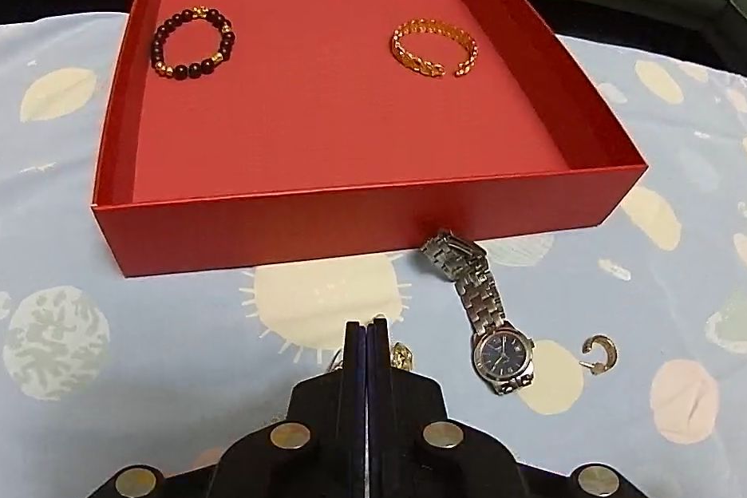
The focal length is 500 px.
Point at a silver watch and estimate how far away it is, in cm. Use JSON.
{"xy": [502, 350], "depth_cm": 19.3}
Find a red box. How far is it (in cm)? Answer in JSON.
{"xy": [311, 145], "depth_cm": 24.9}
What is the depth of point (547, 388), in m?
0.191
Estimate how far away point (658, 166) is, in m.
0.292
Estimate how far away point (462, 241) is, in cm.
21.1
